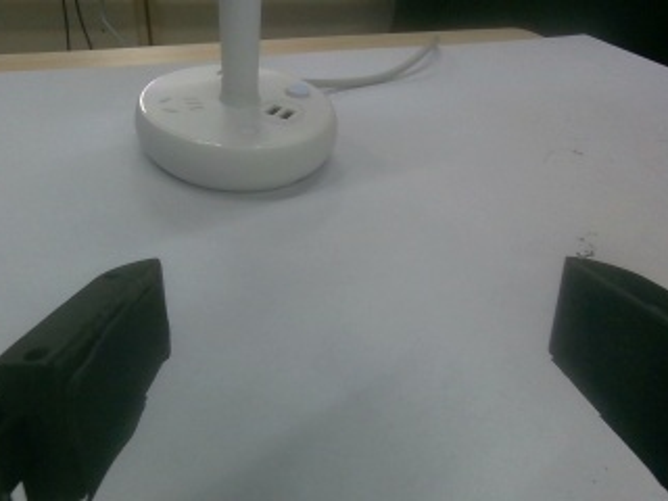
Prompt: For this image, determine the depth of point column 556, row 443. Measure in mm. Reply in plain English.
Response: From where the picture was taken, point column 556, row 443 is about 165mm away.

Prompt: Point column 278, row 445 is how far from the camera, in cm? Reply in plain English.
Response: Measured from the camera, point column 278, row 445 is 14.8cm away.

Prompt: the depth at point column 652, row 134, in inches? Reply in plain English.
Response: The depth of point column 652, row 134 is 15.5in.

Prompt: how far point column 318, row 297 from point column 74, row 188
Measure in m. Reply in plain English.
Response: The distance from point column 318, row 297 to point column 74, row 188 is 0.140m.

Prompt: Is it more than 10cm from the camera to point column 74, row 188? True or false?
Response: True.

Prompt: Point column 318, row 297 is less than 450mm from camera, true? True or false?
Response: True.

